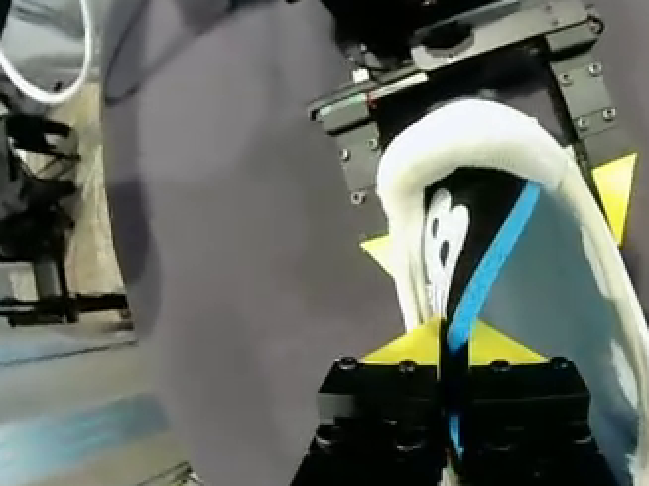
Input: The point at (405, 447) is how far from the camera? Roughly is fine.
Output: 7 cm
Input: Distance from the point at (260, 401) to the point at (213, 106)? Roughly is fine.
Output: 21 cm
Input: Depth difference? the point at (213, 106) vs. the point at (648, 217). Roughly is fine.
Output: 14 cm
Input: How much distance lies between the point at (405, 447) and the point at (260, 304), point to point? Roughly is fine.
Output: 21 cm
